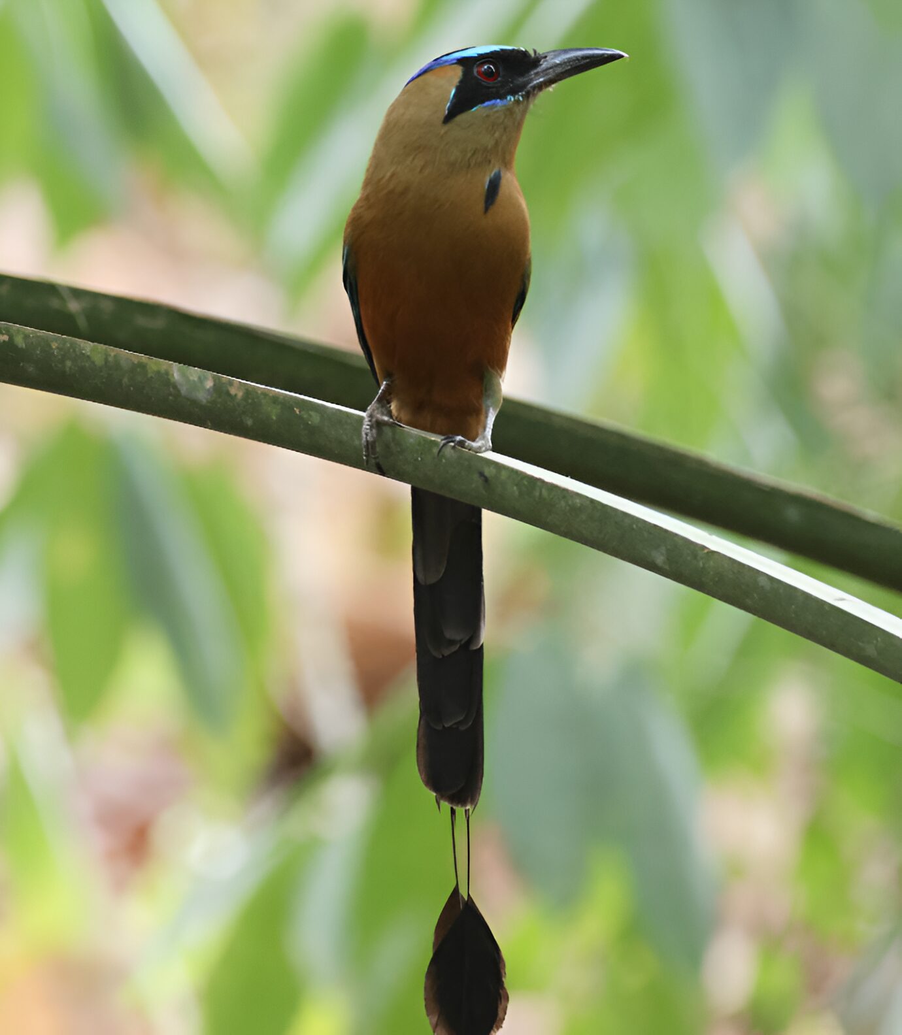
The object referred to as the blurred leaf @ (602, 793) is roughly 0.23 m long.
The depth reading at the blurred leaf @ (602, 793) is 1.27 m.
